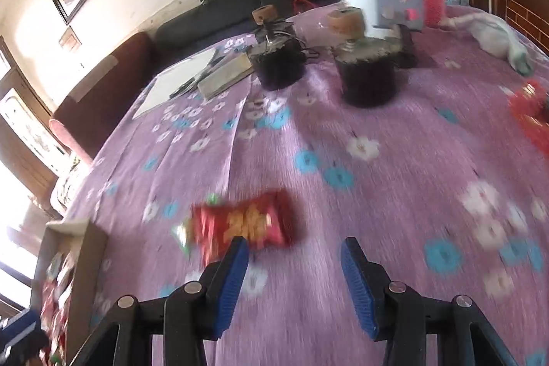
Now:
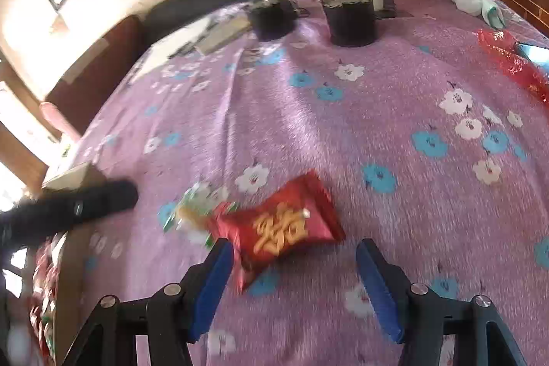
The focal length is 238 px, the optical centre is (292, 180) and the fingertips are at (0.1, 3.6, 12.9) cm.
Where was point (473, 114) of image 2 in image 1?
[496, 215]
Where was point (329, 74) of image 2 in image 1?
[339, 149]
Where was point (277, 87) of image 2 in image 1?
[281, 164]
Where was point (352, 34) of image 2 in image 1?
[367, 93]
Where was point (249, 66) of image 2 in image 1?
[252, 126]
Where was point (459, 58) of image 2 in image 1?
[485, 124]
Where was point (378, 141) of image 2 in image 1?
[387, 250]
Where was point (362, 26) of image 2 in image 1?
[379, 83]
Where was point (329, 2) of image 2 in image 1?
[342, 55]
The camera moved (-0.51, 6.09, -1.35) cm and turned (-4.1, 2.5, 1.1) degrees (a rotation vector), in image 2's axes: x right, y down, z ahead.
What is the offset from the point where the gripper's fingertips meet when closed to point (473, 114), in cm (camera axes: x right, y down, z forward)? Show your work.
Same point in image 1: (496, 215)
Lens distortion: too large to triangulate
Depth by eye ~ 13.4 cm
Right of the camera ~ 13.5 cm
Down from the camera ~ -4.9 cm
Offset = (right, down, depth) - fingertips = (13.5, -4.9, 13.4) - (0.1, 3.6, 12.9) = (13.4, -8.5, 0.5) cm
Would the fingertips close on that exact spot? no
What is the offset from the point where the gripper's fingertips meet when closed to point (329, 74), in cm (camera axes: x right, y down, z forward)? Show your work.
Same point in image 1: (339, 149)
Lens distortion: too large to triangulate
Depth by eye ~ 20.7 cm
Right of the camera ~ 3.5 cm
Down from the camera ~ -10.0 cm
Offset = (right, down, depth) - fingertips = (3.5, -10.0, 20.7) - (0.1, 3.6, 12.9) = (3.4, -13.6, 7.8) cm
Would the fingertips close on that exact spot? no
